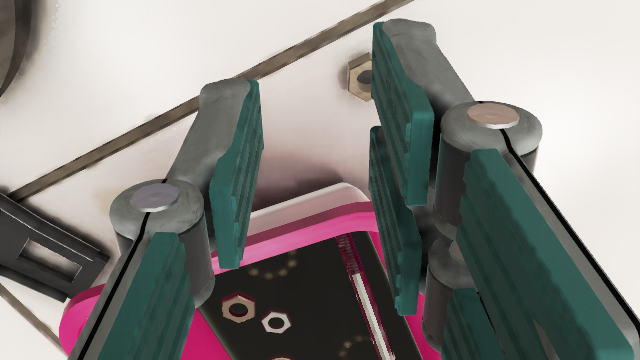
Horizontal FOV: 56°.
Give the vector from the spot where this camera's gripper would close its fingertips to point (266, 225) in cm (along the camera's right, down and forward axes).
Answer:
(-2.0, 2.4, 9.8)

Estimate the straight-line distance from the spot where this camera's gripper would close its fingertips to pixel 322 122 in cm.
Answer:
11.2

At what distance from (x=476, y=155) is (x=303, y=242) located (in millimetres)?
116

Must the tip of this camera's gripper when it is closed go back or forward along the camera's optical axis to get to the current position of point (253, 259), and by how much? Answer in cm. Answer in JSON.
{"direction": "forward", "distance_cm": 6.5}

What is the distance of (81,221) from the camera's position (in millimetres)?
264

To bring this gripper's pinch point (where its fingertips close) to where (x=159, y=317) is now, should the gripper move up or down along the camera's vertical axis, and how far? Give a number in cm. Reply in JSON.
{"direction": "down", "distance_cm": 2.5}

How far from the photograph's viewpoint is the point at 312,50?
226 millimetres

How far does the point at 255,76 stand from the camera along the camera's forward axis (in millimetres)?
231

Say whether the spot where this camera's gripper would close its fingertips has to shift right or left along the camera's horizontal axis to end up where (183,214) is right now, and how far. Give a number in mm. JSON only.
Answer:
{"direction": "left", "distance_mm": 21}

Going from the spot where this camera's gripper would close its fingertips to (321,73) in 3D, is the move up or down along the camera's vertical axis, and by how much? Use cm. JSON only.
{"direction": "up", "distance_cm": 3.4}

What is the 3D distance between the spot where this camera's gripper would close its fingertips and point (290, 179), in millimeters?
125

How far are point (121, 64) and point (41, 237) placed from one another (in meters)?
0.091

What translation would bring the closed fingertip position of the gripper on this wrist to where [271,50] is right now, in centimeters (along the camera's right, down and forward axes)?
(-1.8, -4.2, 9.5)

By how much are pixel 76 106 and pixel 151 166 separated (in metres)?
0.037

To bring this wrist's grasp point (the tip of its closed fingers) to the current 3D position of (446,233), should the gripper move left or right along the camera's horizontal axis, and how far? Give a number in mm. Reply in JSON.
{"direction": "right", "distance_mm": 21}

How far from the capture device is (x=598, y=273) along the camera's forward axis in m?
0.061

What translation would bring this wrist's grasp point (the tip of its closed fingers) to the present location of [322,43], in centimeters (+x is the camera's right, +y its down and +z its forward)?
(0.2, -4.4, 9.5)

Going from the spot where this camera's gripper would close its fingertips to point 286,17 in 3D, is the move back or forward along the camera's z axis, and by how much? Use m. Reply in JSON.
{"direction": "forward", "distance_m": 0.088}

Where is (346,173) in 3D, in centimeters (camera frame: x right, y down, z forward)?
(1.1, -0.3, 25.4)

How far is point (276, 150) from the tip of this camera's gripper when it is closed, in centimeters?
11.8
